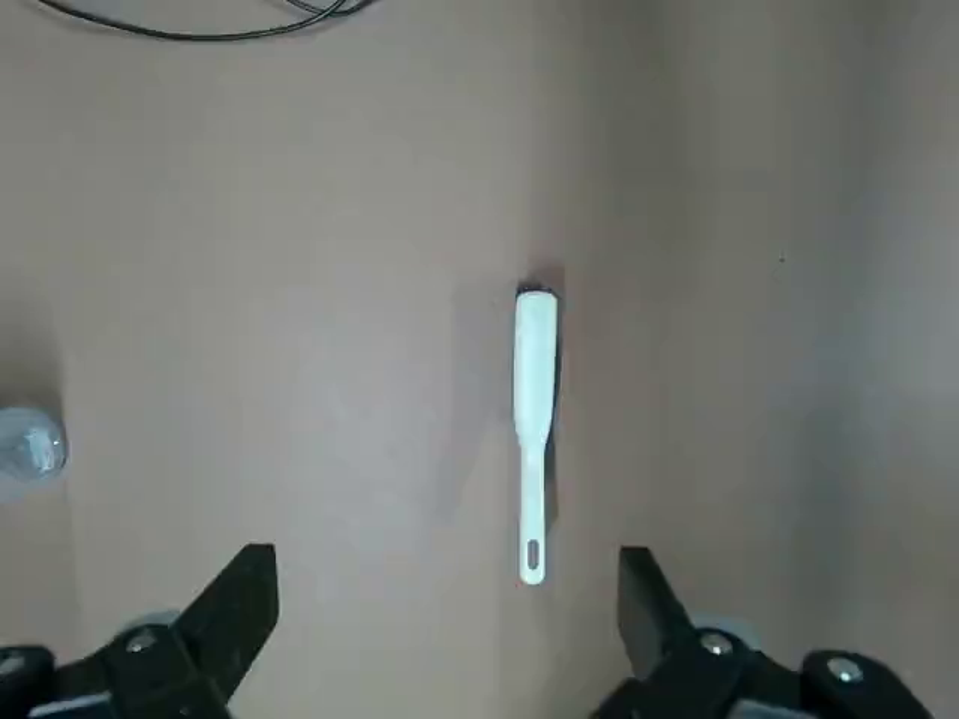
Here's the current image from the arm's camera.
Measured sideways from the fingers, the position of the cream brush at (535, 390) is 2.1 in right.
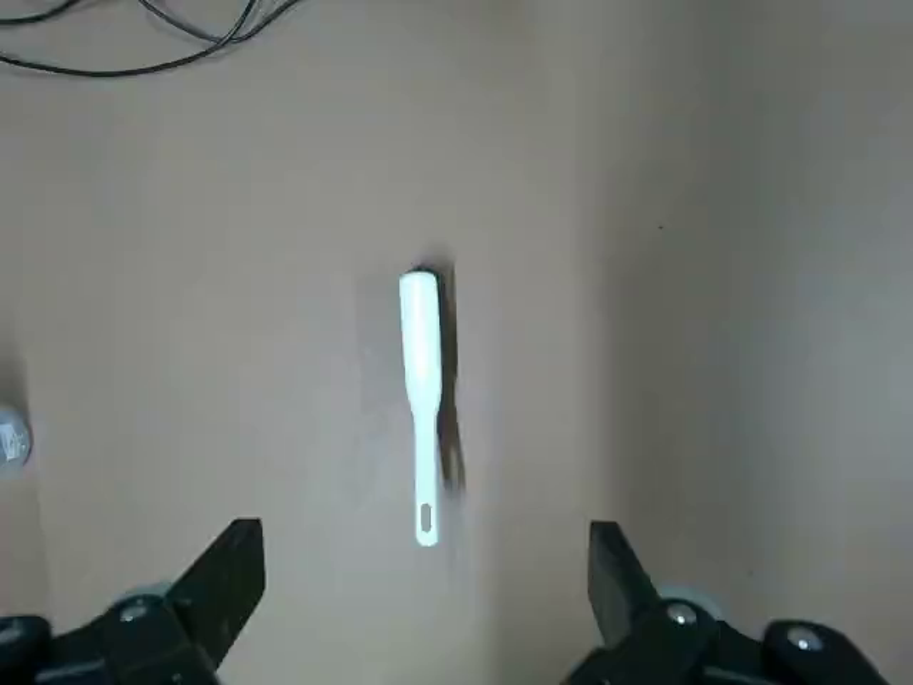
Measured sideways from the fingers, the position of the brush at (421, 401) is 1.5 in left.
